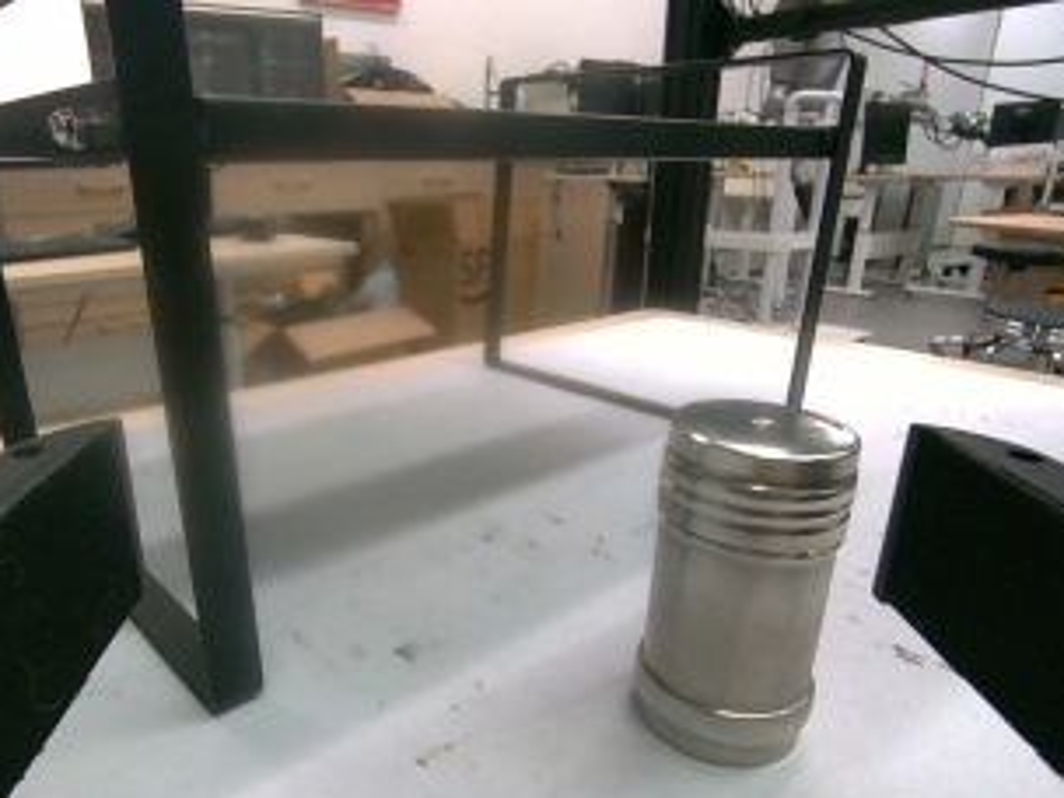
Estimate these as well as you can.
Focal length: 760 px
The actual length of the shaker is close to 9 centimetres.
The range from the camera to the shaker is 16 centimetres.
